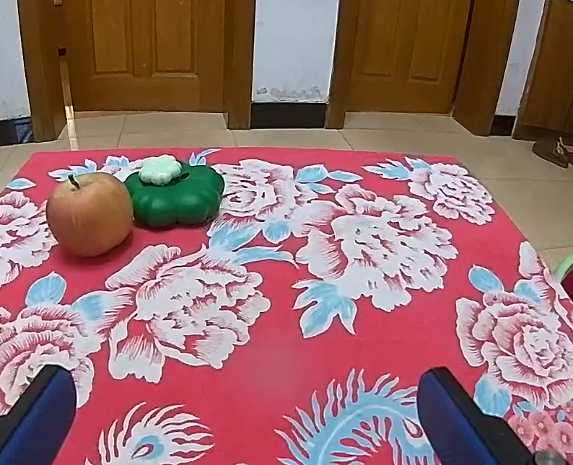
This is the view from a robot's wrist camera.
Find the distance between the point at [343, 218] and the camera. 41.2 centimetres
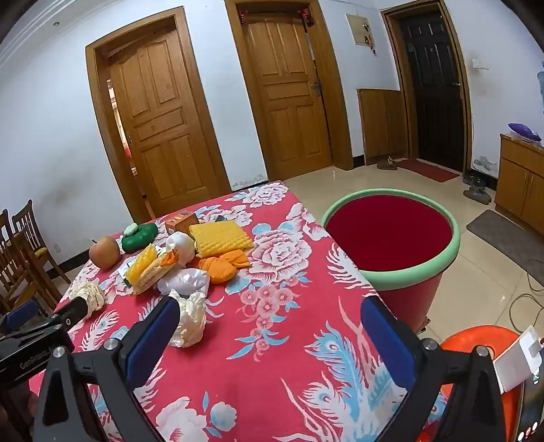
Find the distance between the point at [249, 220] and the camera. 39.9 centimetres
